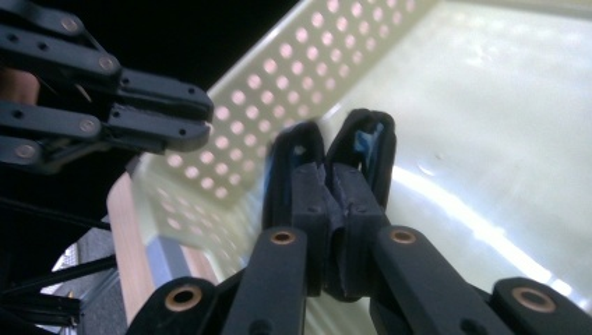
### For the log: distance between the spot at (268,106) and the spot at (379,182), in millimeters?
146

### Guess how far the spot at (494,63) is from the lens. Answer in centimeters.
20.4

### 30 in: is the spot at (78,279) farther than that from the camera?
yep

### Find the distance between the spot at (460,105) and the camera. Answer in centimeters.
20.1

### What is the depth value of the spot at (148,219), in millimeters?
162

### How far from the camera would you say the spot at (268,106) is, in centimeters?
22.2

